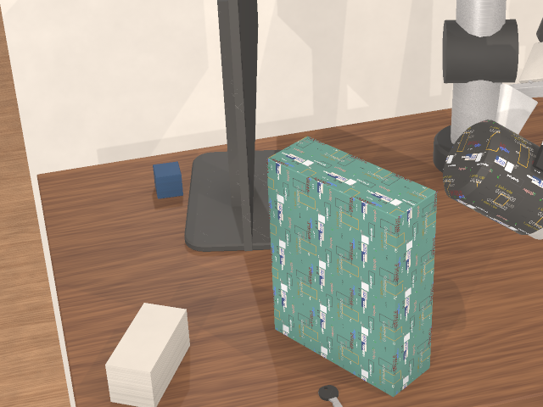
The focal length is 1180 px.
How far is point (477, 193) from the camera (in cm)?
108.2
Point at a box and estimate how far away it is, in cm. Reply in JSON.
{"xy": [352, 262], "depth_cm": 112.3}
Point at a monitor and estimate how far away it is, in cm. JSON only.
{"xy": [211, 169], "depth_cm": 153.1}
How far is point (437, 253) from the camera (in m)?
1.370
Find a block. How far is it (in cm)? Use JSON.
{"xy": [148, 355], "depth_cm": 116.1}
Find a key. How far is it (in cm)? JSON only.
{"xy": [329, 394], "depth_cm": 116.9}
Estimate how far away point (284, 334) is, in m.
1.254
